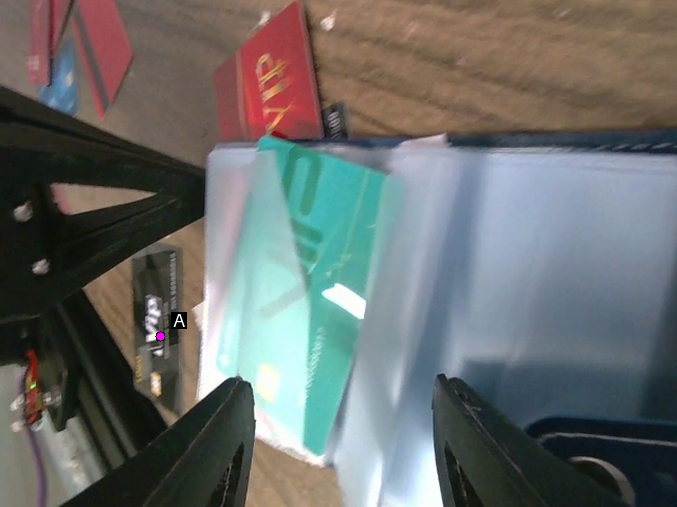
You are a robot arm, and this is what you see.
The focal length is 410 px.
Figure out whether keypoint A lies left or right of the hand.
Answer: Left.
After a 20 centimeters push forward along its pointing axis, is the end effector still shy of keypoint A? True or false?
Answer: False.
